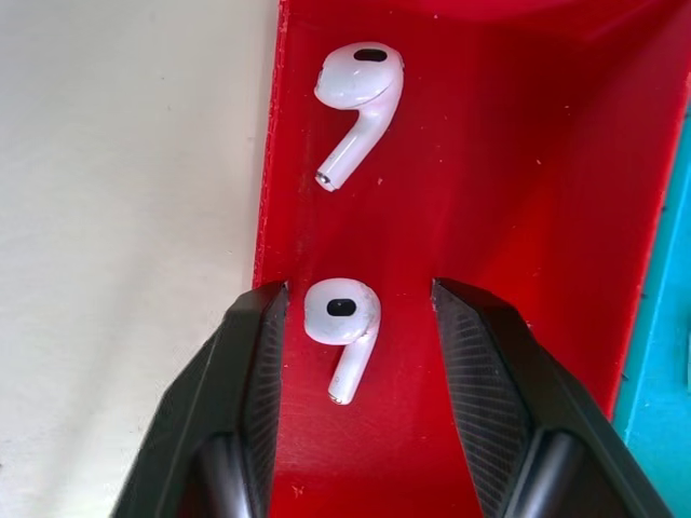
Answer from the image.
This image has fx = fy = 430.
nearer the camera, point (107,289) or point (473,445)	point (473,445)
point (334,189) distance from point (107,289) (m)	0.066
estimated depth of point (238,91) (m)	0.105
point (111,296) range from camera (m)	0.113
